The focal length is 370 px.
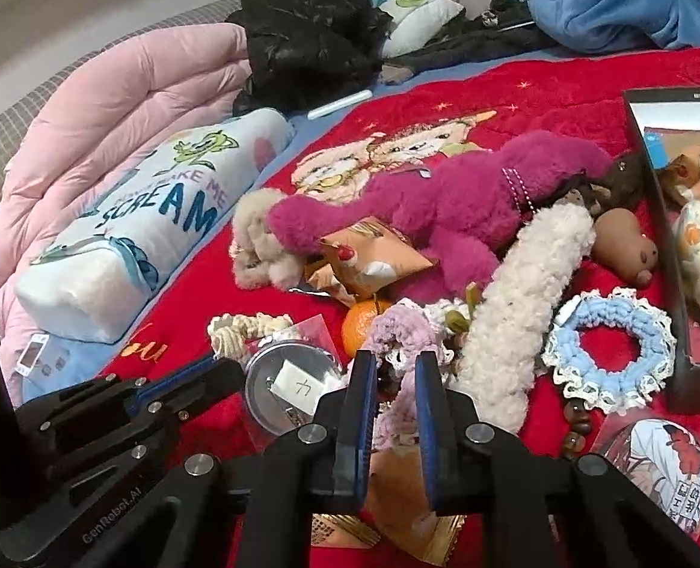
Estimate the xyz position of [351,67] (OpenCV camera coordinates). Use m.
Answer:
(-0.009, -0.541, 0.817)

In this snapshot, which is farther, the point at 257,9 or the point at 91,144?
the point at 257,9

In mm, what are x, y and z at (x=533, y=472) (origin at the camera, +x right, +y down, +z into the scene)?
(36, 40, 62)

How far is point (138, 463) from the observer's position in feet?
0.340

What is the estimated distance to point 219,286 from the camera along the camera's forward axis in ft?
1.149

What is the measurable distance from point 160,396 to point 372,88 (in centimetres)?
94.8

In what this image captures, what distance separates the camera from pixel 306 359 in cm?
18.2

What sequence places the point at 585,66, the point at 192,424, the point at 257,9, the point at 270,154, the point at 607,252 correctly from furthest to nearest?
the point at 257,9
the point at 270,154
the point at 585,66
the point at 192,424
the point at 607,252

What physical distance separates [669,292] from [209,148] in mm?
684

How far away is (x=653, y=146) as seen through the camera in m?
0.215

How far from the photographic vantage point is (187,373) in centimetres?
16.1

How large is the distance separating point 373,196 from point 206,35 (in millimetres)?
1011

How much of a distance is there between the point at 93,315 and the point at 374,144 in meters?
0.431

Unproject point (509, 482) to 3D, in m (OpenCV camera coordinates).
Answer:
(0.030, 0.040, 0.061)

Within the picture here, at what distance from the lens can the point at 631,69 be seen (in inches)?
14.14

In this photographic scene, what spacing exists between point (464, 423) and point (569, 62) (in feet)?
2.110

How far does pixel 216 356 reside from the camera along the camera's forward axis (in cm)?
17.5

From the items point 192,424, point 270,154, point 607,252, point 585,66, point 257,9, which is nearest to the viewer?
point 607,252

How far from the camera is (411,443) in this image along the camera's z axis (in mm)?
127

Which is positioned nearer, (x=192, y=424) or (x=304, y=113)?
(x=192, y=424)

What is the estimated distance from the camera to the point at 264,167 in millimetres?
674

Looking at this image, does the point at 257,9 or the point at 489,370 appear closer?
the point at 489,370
